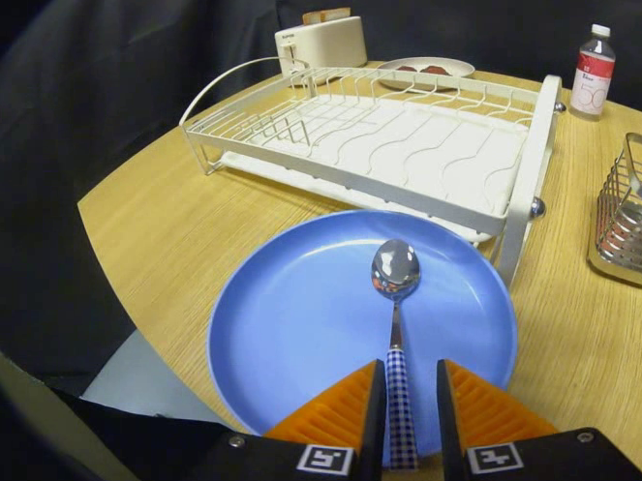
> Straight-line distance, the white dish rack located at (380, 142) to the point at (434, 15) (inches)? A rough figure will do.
23
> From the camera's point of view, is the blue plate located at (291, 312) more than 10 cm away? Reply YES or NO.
YES
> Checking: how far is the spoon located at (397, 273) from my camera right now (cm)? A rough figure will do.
19
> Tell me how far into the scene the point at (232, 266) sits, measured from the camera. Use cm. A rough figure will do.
27
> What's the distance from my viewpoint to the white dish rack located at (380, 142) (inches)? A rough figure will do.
14
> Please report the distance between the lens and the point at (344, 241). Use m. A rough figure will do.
0.23
